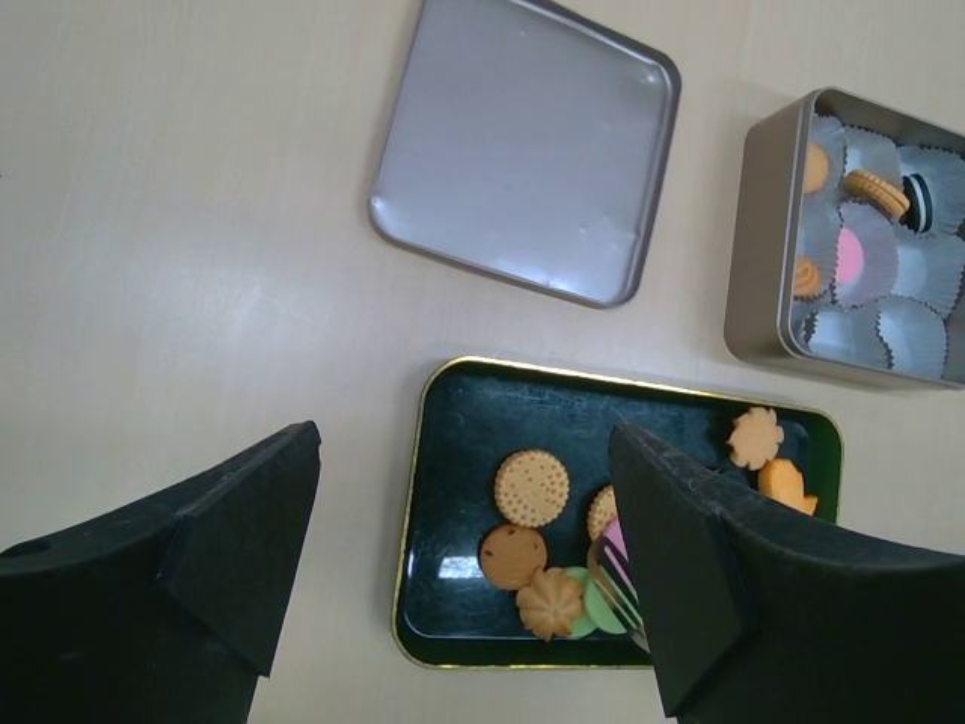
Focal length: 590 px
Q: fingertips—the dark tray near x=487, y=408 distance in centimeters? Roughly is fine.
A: Approximately 22 centimetres.
